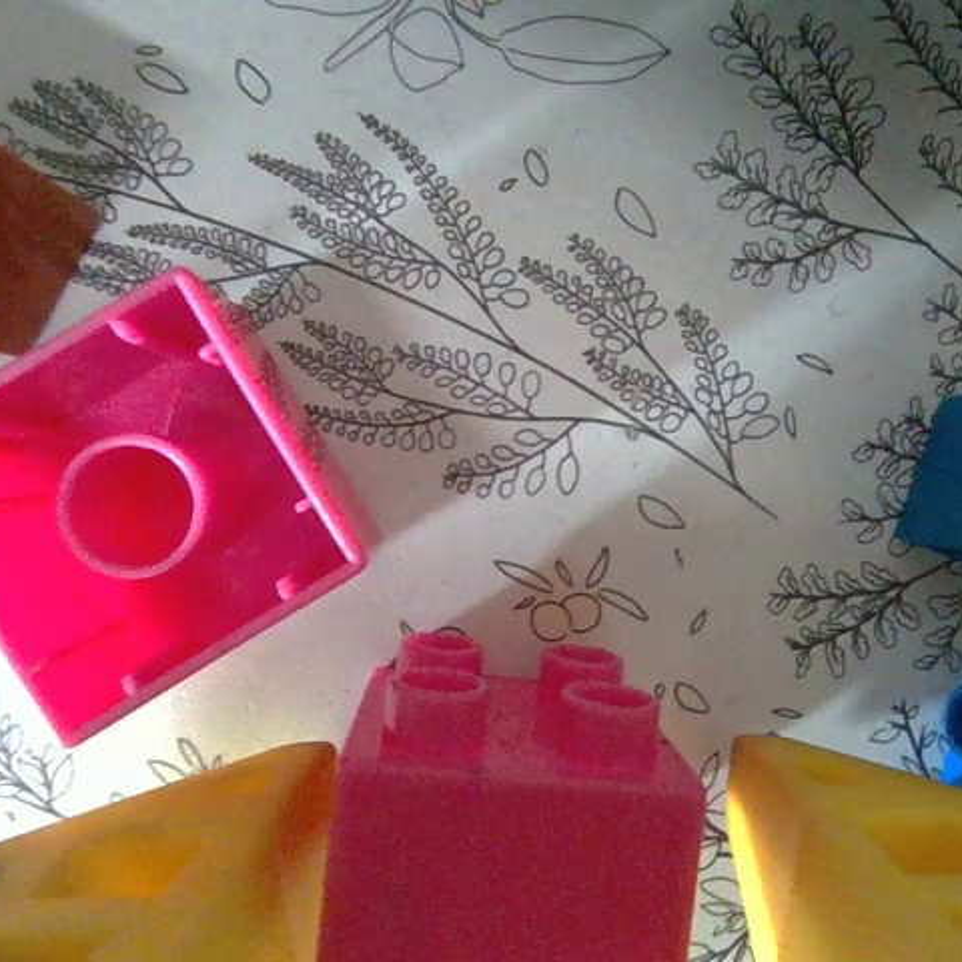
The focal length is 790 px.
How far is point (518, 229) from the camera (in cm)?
9.4
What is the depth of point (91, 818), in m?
0.072
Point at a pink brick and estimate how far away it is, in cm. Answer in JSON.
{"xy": [518, 822], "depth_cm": 6.6}
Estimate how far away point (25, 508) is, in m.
0.077
